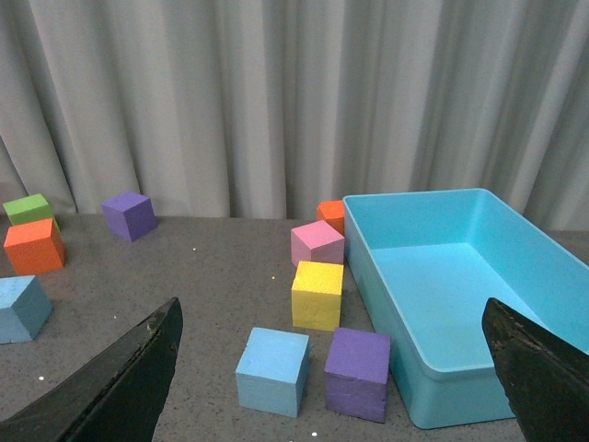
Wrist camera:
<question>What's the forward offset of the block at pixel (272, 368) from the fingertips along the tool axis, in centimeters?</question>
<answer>15.8 centimeters</answer>
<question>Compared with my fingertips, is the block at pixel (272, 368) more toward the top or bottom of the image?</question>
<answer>bottom</answer>
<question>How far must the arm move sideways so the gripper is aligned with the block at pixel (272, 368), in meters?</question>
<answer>left by 0.030 meters</answer>
